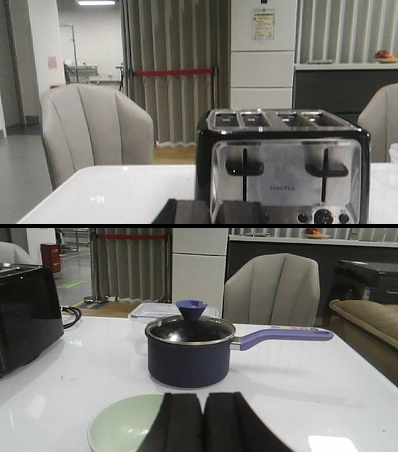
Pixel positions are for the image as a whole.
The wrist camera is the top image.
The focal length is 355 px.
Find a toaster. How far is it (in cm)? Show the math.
Location: (286, 173)
Endpoints: (196, 169), (370, 175)
Size in the image = √((370 - 196)² + (175 - 169)²) = 174 px
Physical size ≈ 25.0 cm
Distance = focal length × physical size / size in the image = 355 × 25.0 / 174 = 51.0 cm
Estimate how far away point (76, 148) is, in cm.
148.2
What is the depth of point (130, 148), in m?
1.651
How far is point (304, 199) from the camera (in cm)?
52.1
